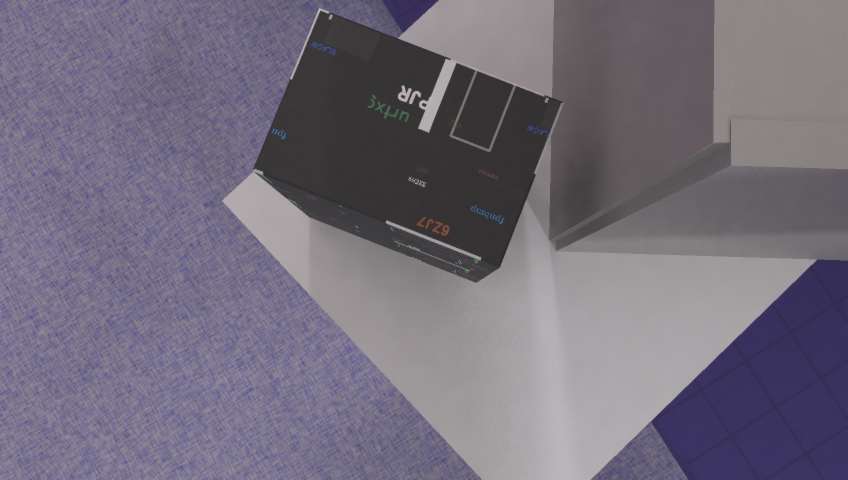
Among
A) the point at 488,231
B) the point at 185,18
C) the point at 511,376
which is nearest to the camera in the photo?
the point at 488,231

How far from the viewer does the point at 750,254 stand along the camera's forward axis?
440 mm

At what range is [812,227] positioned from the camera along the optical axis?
311 millimetres

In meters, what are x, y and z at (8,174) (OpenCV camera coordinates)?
(-0.539, -0.085, 1.215)

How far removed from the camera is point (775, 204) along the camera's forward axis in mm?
255

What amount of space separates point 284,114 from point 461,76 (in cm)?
6.0

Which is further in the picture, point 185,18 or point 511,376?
point 185,18

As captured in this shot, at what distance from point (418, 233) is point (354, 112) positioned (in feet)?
0.150

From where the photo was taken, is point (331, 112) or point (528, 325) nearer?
point (331, 112)

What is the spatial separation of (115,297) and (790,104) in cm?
111.6

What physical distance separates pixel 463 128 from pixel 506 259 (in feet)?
0.518

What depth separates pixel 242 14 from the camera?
4.039 ft

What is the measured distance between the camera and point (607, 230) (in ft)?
1.130

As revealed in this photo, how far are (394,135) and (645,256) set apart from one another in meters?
0.195

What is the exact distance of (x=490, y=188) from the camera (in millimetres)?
310

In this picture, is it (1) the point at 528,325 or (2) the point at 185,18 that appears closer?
(1) the point at 528,325

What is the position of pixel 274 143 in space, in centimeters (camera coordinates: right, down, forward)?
(-5.0, -3.2, 31.1)

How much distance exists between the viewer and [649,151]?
0.830ft

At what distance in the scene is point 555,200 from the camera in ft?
1.446

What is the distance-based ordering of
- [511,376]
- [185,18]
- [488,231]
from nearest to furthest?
[488,231] < [511,376] < [185,18]

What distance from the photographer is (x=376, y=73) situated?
0.313 meters

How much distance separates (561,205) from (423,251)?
0.253 feet

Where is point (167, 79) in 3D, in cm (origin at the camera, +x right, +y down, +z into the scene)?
(-33.5, -21.0, 122.5)
